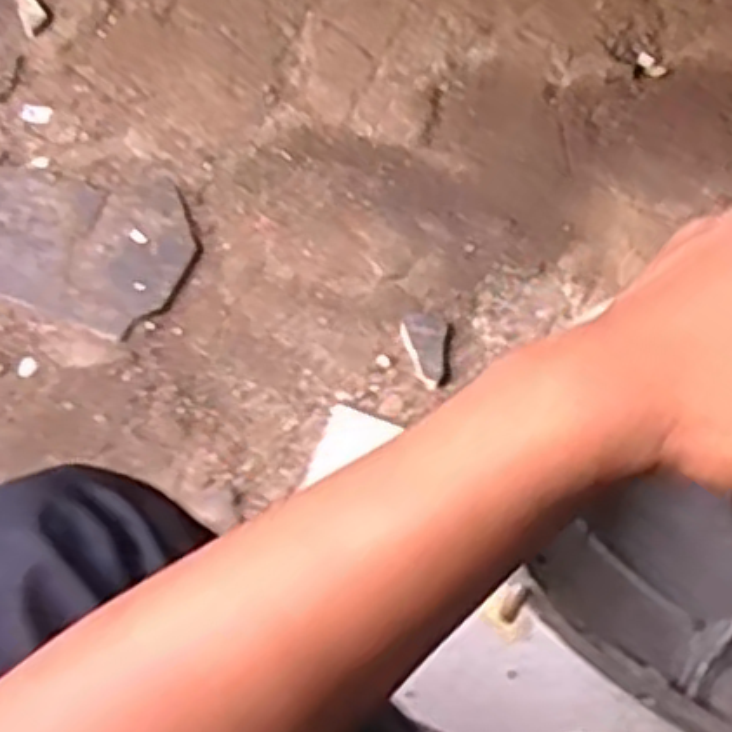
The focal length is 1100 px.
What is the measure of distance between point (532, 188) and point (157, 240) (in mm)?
291

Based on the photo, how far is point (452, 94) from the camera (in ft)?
2.93

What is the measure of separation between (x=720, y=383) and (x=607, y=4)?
0.70 m

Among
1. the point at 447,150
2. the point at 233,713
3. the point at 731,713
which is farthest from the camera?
the point at 447,150

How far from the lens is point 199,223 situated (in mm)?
824

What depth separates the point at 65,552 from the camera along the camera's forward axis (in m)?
0.40

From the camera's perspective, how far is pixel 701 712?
0.62 meters

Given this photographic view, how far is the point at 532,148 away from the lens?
2.848 feet

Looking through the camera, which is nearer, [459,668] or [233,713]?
[233,713]

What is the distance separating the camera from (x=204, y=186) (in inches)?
33.48

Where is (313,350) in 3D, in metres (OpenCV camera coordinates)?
(-0.038, -0.012, 0.783)

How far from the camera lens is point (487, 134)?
0.88m

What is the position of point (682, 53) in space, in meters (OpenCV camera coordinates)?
(0.266, -0.265, 0.930)

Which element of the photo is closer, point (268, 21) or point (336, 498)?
point (336, 498)

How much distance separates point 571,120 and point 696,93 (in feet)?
0.36

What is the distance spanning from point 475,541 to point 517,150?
585mm

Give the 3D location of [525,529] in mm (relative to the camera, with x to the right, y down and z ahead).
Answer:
(47, 48, 335)

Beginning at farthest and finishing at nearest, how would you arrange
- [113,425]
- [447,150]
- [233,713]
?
[447,150] > [113,425] > [233,713]

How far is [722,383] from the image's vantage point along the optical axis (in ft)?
1.07

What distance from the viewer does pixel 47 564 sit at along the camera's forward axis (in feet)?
1.30

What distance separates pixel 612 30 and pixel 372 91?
21.9 cm

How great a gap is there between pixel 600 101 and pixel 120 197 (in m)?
0.39

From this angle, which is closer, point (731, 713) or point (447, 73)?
point (731, 713)
